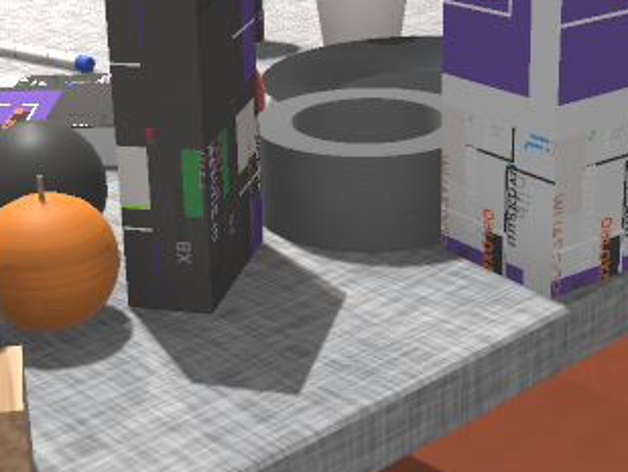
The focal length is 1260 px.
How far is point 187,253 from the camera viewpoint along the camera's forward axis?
0.536 meters

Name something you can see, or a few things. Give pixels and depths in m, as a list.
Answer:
- marker [43,55]: 0.942 m
- box [561,17]: 0.509 m

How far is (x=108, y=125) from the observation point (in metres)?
0.714

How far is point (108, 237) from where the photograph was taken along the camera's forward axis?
20.58 inches

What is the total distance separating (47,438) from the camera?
455 millimetres

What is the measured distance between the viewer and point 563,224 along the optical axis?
1.795ft

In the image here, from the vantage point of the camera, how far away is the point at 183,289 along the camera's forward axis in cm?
54.4
